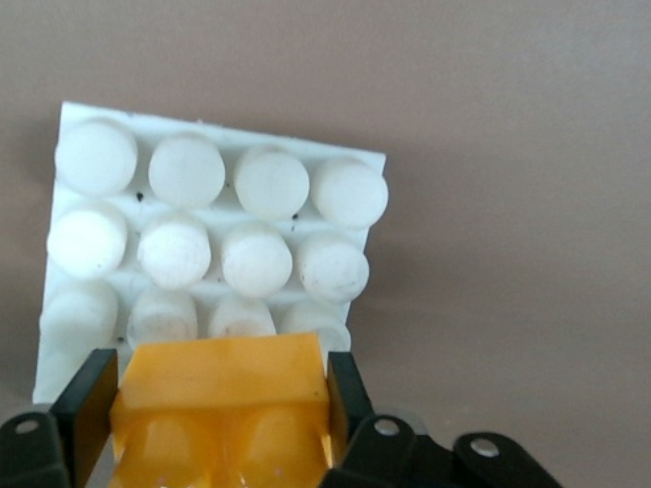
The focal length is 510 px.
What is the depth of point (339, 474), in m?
0.090
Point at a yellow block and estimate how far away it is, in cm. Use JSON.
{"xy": [221, 400], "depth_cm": 13.9}
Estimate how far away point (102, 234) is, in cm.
18.3
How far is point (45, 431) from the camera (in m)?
0.110
